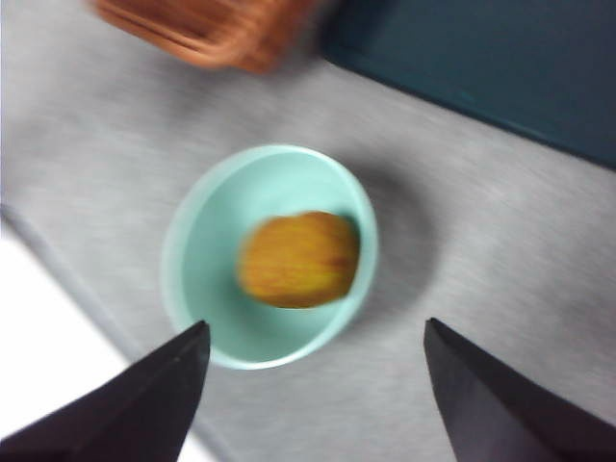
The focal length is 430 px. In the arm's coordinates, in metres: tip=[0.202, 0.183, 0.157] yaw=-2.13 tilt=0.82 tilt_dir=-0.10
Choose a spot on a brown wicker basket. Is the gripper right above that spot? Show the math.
Brown wicker basket: pixel (244, 34)
Spot straight below the gripper: (421, 360)
Error right in the picture: about -0.080 m
Error up in the picture: about 0.194 m
Picture right, in the arm's axes = (cos(yaw), sin(yaw)) = (cos(-2.13), sin(-2.13)) = (-0.531, -0.848)
Picture up, in the arm's axes = (-sin(yaw), cos(yaw)) = (0.848, -0.531)
Move = error right * picture right + error up * picture up = -0.080 * (-0.531, -0.848) + 0.194 * (0.848, -0.531) = (0.207, -0.035) m
Goal = tip + move = (0.202, 0.183) + (0.207, -0.035) = (0.409, 0.148) m
Length of the move = sqrt(0.207^2 + (-0.035)^2) = 0.210 m
Lined up (within 0.02 m)? 0.210 >= 0.02, so no
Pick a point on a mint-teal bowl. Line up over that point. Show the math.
Mint-teal bowl: pixel (266, 182)
Spot straight below the gripper: (421, 360)
Error right in the picture: about -0.078 m
Error up in the picture: about 0.104 m
Picture right, in the arm's axes = (cos(yaw), sin(yaw)) = (cos(-2.13), sin(-2.13)) = (-0.531, -0.848)
Picture up, in the arm's axes = (-sin(yaw), cos(yaw)) = (0.848, -0.531)
Move = error right * picture right + error up * picture up = -0.078 * (-0.531, -0.848) + 0.104 * (0.848, -0.531) = (0.130, 0.011) m
Goal = tip + move = (0.202, 0.183) + (0.130, 0.011) = (0.332, 0.194) m
Length of the move = sqrt(0.130^2 + 0.011^2) = 0.130 m
Lined up before moving (within 0.02 m)? 0.130 >= 0.02, so no
